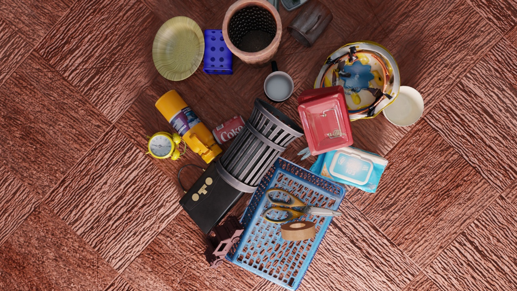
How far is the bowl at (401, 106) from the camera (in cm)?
108.7
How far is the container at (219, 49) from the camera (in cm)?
108.1
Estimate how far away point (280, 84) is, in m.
1.03
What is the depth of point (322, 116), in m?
0.96
